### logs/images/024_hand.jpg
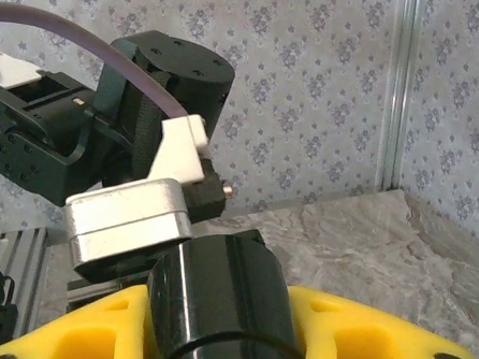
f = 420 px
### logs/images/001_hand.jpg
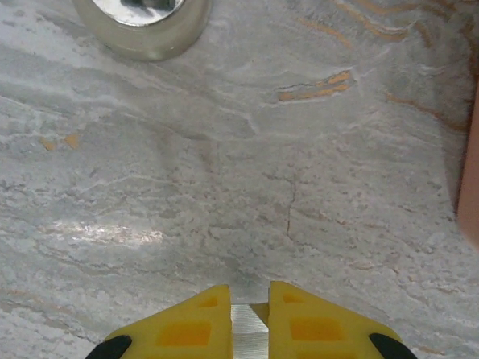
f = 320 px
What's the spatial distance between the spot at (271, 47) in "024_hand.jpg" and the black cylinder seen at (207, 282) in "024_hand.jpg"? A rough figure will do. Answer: About 743 mm
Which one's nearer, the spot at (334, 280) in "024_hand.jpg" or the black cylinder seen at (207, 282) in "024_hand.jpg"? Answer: The black cylinder seen at (207, 282) in "024_hand.jpg"
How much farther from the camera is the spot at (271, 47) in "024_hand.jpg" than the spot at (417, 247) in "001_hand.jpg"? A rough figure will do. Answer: 655 mm
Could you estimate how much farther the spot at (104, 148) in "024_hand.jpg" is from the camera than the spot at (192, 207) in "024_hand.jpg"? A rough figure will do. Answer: About 111 mm
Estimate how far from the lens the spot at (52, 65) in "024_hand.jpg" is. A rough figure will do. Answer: About 673 mm
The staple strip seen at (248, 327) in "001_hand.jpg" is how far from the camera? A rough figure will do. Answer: About 100 mm
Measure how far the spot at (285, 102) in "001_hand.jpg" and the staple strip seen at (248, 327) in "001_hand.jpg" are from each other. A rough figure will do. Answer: About 72 mm
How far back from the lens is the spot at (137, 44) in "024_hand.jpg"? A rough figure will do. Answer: About 222 mm
